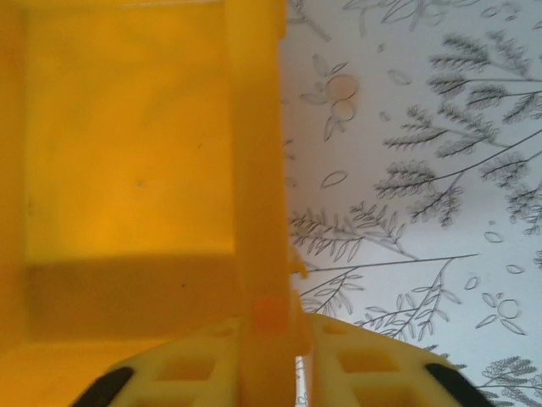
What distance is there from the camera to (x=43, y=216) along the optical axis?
0.138m

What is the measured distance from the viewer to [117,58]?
0.141m

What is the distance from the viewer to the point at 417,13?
0.461 feet

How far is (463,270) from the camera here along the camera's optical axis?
5.29 inches

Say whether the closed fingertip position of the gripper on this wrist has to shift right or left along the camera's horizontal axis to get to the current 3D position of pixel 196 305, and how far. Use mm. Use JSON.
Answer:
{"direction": "left", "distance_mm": 32}

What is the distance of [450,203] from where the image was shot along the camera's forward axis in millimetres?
136

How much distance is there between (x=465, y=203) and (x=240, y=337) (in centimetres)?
11.1

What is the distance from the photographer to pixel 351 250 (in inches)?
5.38

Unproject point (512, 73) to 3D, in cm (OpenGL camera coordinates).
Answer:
(10.1, 5.5, -13.8)

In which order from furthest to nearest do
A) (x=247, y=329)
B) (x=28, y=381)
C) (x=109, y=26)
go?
1. (x=109, y=26)
2. (x=28, y=381)
3. (x=247, y=329)

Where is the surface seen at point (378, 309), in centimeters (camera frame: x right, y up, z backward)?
(4.3, -4.3, -13.5)

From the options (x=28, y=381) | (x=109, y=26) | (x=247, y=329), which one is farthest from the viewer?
(x=109, y=26)

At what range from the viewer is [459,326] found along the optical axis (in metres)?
0.133

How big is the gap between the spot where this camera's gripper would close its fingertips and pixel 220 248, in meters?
0.051

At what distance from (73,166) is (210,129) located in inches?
2.39

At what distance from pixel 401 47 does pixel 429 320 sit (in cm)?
11.5

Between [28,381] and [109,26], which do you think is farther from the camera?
[109,26]

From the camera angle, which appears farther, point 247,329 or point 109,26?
point 109,26

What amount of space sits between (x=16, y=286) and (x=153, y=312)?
0.057 metres

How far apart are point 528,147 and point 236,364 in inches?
5.68

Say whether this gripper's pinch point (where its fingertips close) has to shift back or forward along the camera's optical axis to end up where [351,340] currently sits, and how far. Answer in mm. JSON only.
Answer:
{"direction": "back", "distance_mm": 20}

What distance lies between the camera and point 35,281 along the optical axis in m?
0.137

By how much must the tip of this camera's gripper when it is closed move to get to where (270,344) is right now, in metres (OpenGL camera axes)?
(-0.002, 0.007, 0.026)

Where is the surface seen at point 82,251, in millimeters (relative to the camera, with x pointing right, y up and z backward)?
(-80, -20, -137)

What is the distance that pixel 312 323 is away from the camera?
82mm

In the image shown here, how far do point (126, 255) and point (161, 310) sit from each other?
0.027 metres

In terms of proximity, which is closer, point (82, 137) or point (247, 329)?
point (247, 329)
